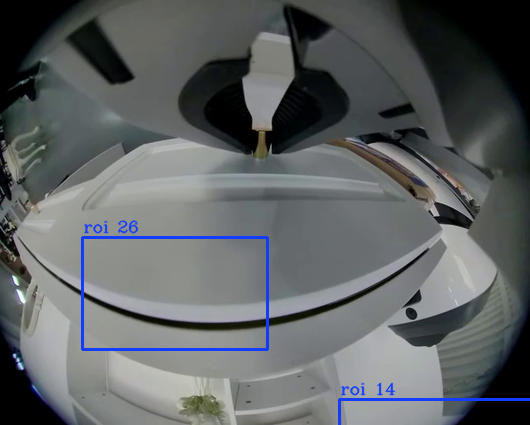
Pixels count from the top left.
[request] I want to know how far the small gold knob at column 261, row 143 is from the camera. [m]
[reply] 0.103 m
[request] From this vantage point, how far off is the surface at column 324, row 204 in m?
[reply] 0.088 m
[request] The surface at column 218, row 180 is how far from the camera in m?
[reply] 0.093 m
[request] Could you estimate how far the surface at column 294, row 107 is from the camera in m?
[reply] 0.070 m
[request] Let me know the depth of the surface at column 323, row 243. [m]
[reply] 0.065 m
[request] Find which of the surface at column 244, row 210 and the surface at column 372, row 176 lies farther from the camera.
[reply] the surface at column 372, row 176
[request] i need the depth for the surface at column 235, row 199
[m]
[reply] 0.081 m
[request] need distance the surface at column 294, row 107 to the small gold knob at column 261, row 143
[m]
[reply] 0.042 m
